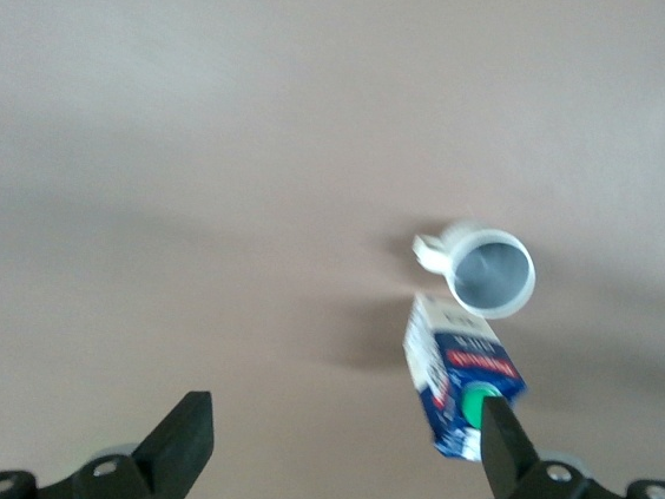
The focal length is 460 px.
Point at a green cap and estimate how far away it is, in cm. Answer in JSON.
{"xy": [471, 405], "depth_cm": 35.5}
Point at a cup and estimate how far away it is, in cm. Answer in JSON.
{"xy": [486, 266], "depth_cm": 53.3}
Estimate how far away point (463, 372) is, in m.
0.370
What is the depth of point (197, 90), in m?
0.490
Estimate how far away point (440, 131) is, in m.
0.503
